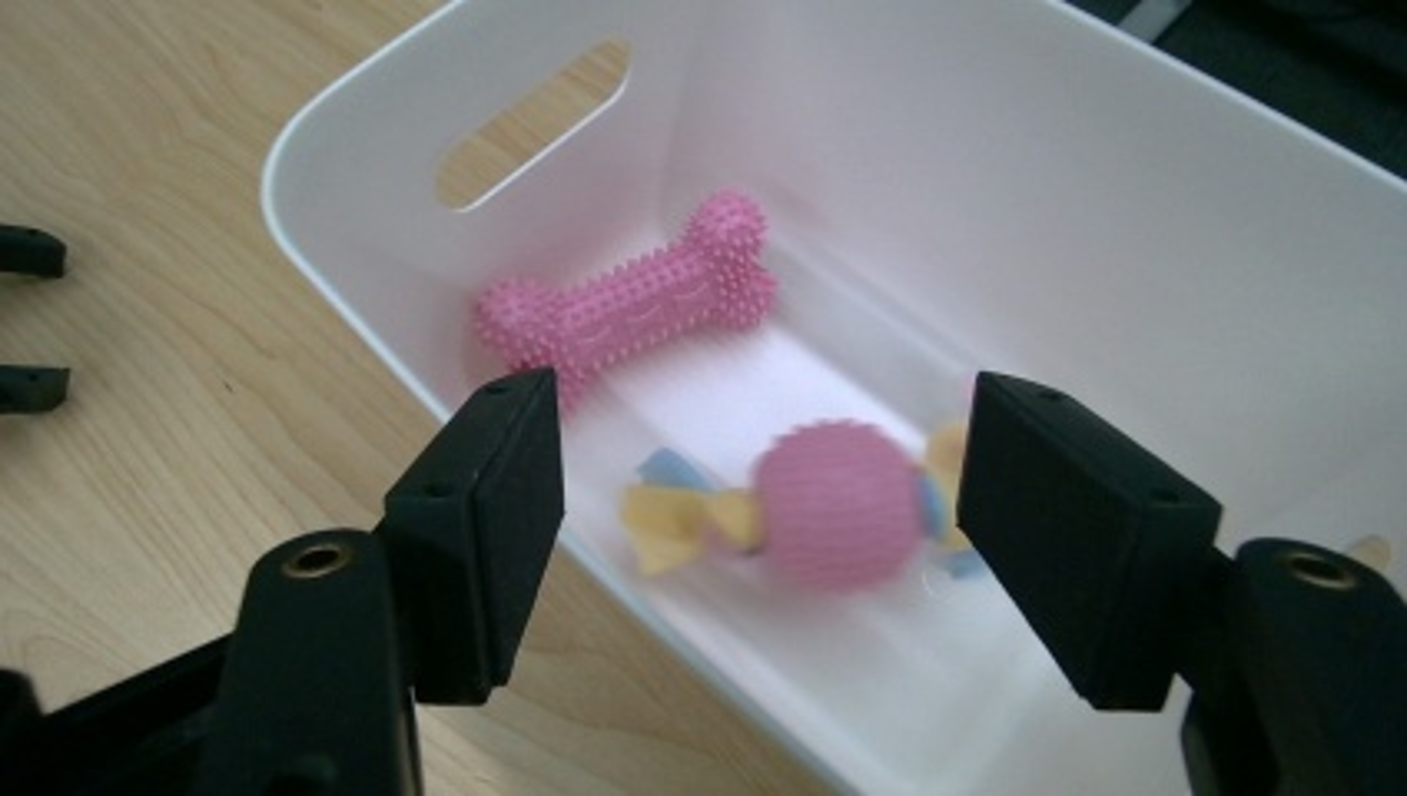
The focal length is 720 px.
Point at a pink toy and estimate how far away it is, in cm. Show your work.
Pixel: (695, 286)
Opposite edges: (503, 357), (758, 252)
Size in the image = sqrt((758 - 503)^2 + (357 - 252)^2) = 276 px
Physical size ≈ 10.3 cm
Depth = focal length * physical size / size in the image = 720 * 10.3 / 276 = 26.9 cm
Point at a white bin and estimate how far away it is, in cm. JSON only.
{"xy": [1056, 220], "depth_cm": 22.9}
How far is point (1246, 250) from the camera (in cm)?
19.3
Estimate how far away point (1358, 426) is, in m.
0.19
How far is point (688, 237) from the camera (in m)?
0.27
